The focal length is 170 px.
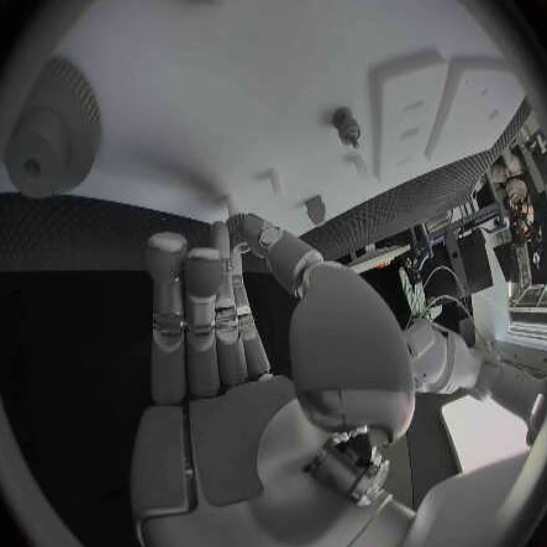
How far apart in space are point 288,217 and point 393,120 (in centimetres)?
14.3

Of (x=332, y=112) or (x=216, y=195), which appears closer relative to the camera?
(x=332, y=112)

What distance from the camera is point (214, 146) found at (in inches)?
3.31

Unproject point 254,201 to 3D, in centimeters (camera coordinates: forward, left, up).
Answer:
(15.1, 1.7, 5.4)

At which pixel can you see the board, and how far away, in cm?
(267,98), 6.7 cm

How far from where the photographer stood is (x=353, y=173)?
0.144m

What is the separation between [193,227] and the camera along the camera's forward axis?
0.157 m

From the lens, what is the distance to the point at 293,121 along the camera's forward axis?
8.3 centimetres

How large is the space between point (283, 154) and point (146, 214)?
0.114 metres

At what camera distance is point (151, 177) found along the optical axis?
0.271ft

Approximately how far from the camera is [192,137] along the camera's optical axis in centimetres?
7.3

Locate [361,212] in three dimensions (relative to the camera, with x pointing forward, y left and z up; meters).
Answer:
(0.255, -0.149, 0.084)

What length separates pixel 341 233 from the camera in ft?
1.110

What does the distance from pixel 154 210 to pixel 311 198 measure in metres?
0.152

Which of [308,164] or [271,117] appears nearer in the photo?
[271,117]

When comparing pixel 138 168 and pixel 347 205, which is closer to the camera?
pixel 138 168

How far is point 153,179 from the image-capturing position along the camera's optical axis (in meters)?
0.085

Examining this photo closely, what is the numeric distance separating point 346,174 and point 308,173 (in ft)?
0.145
